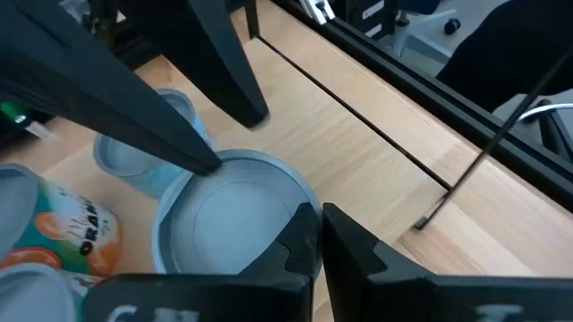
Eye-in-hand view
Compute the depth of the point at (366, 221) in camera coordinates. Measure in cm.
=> Maybe 15.7 cm.
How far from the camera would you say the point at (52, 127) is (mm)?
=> Its depth is about 315 mm.
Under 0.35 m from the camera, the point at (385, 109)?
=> yes
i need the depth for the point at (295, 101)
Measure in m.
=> The point at (295, 101) sits about 0.208 m away.
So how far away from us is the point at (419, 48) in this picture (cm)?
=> Roughly 125.7 cm.
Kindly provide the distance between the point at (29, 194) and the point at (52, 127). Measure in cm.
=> About 23.0 cm apart.
